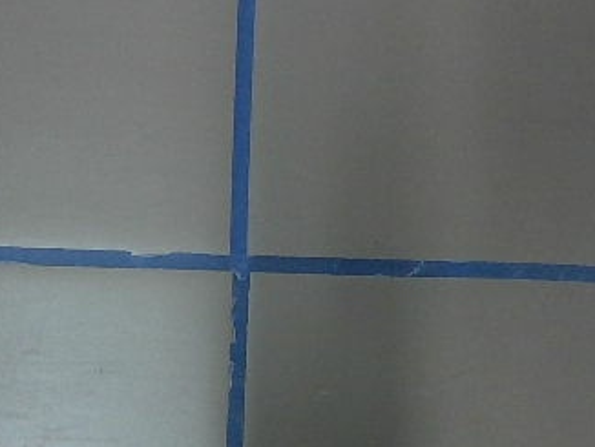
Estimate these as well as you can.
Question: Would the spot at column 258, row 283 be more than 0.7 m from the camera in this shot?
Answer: No.

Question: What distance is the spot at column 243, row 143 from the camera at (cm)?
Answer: Approximately 49.4 cm.

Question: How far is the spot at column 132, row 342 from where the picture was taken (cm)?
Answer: Approximately 48.6 cm.

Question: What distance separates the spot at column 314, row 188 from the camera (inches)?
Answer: Approximately 19.6 in.

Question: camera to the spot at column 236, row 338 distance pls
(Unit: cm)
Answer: Approximately 49.2 cm.

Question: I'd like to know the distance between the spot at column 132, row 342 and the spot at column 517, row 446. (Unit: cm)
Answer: Approximately 23.6 cm.

